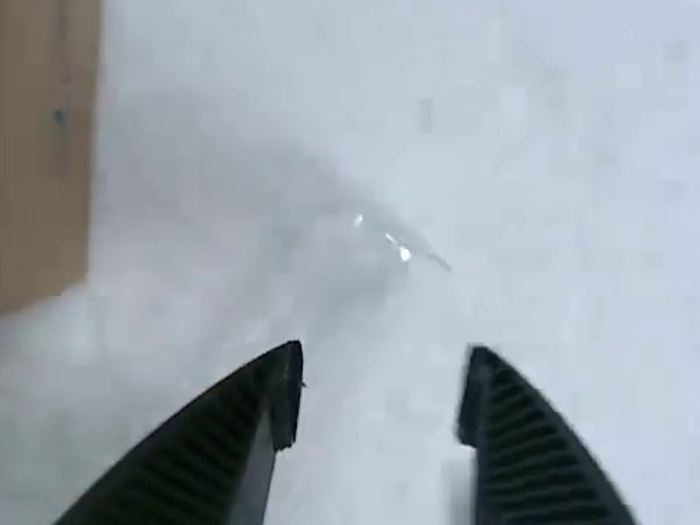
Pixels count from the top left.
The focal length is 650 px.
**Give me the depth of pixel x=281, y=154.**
18.7cm

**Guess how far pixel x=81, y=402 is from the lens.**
19.8cm

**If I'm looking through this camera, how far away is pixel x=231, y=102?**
18.5cm

